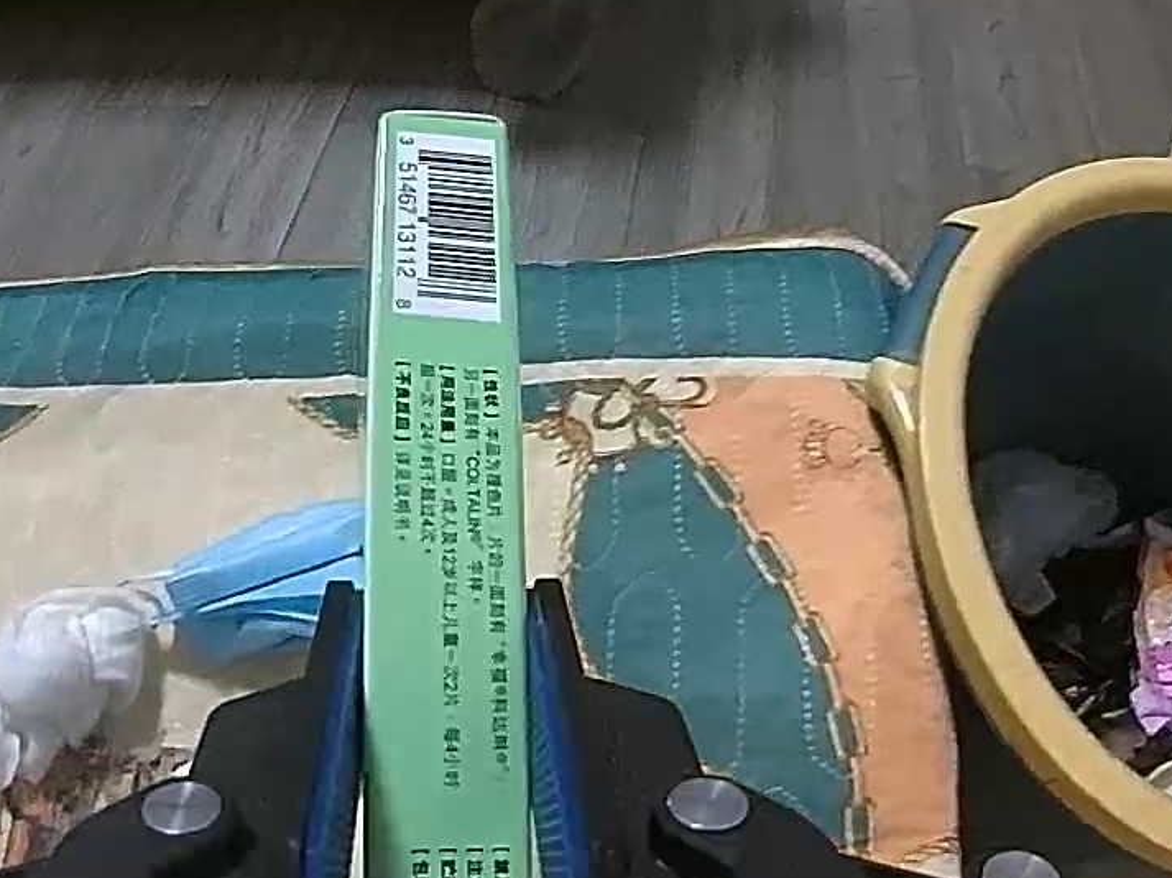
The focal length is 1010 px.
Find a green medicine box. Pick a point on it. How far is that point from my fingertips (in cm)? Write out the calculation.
Where the fingertips would meet: pixel (452, 652), depth ≈ 12.9 cm
Green medicine box: pixel (442, 318), depth ≈ 12.5 cm
Forward = object depth − fingertip depth = 12.5 − 12.9 = -0.4 cm
Right of the fingertips ≈ -0.1 cm
Down from the fingertips ≈ -4.3 cm
Distance = √(forward² + right² + down²) = √((-0.4)² + (-0.1)² + (-4.3)²) = 4.3 cm
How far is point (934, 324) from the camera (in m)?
0.28
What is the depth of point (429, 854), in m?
0.10
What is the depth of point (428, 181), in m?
0.14
